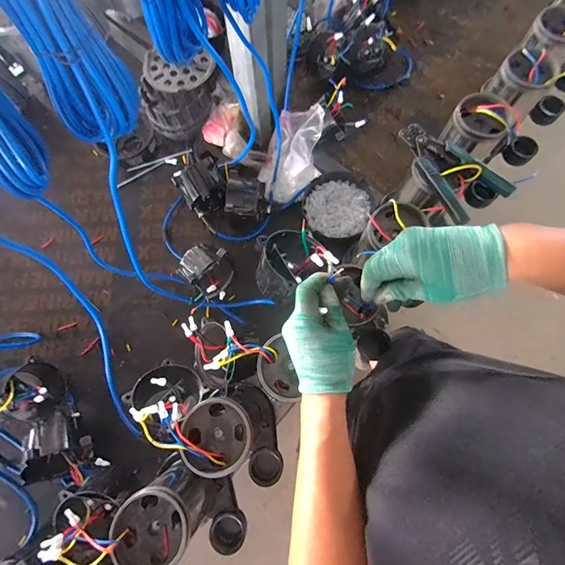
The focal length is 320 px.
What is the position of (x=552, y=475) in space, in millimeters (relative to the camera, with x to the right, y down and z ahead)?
(174, 124, 210)

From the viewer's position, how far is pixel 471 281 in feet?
0.999

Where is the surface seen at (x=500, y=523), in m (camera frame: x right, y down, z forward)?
(0.139, 0.153, 0.206)

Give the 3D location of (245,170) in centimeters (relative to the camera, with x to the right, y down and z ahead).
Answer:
(-8.0, -24.1, 70.1)

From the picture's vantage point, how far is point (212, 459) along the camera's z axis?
0.410m

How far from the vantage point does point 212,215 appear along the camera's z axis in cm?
66.7

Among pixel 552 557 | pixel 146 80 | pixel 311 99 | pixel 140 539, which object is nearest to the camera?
pixel 552 557

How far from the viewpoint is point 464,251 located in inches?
11.75

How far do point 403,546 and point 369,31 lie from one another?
34.82 inches

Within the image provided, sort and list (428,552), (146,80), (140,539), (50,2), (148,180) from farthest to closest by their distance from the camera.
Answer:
(148,180)
(146,80)
(140,539)
(50,2)
(428,552)

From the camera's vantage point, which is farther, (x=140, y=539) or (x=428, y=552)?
(x=140, y=539)

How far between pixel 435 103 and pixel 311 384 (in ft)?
2.476

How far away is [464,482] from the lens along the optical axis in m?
0.249

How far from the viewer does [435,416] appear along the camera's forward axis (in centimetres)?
33.5

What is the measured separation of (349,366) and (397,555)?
0.532 feet

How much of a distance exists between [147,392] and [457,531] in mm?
398

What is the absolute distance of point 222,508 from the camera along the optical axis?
20.49 inches

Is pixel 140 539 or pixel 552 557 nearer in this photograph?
pixel 552 557

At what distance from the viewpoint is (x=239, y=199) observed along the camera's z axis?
2.014ft

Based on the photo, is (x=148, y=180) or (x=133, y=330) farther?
(x=148, y=180)

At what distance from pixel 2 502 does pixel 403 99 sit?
111.7cm

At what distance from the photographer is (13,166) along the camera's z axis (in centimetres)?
28.8

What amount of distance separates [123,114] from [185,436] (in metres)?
0.379
